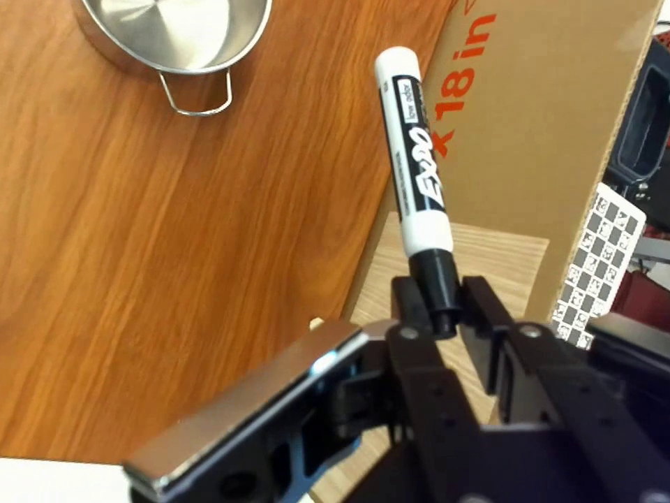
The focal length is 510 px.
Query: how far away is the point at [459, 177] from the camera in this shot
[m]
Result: The distance from the camera to the point at [459, 177] is 0.328 metres.
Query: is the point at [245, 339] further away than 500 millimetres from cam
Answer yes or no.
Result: no
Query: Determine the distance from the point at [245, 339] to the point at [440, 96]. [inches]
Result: As the crow flies, the point at [245, 339] to the point at [440, 96] is 8.7 inches.
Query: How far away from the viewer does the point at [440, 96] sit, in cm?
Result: In this image, the depth of the point at [440, 96] is roughly 36.7 centimetres.
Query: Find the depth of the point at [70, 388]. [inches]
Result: Measured from the camera, the point at [70, 388] is 12.4 inches away.
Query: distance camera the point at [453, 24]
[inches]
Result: Along the camera's viewing axis, the point at [453, 24] is 14.9 inches out.
